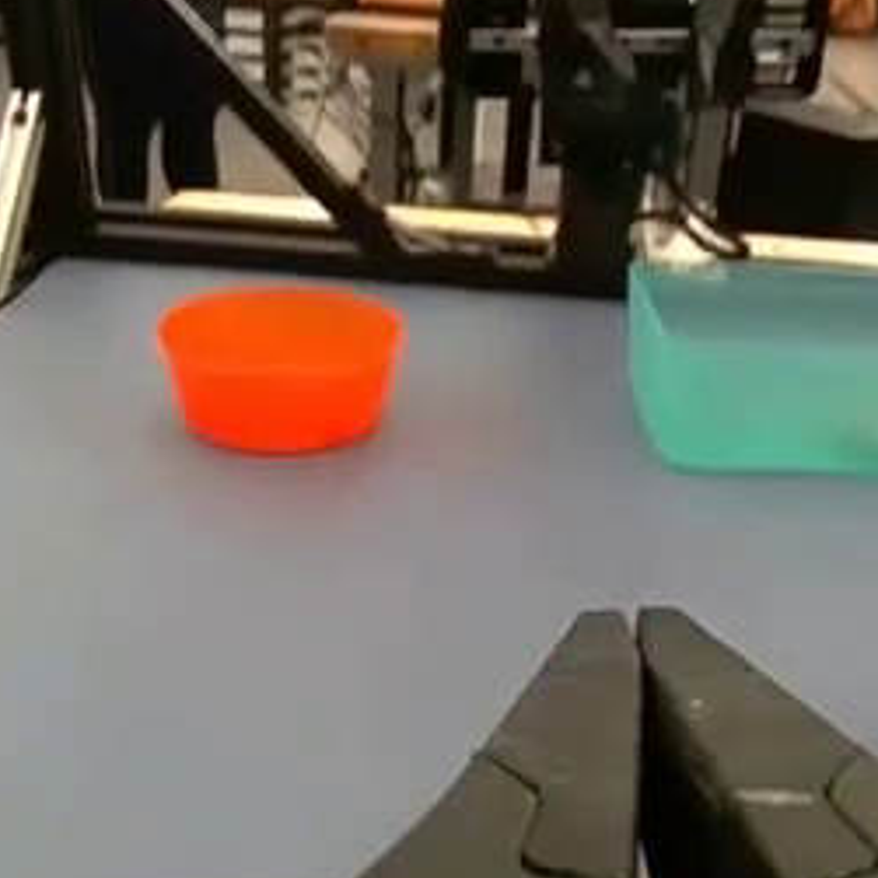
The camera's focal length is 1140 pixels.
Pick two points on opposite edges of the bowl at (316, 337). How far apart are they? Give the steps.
Physical span ≈ 9.9 cm
Edge pixels: (173, 370), (390, 370)
Span in the image = 390 − 173 = 217 px
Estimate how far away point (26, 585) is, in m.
0.418
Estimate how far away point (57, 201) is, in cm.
76.8
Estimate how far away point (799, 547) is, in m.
0.468
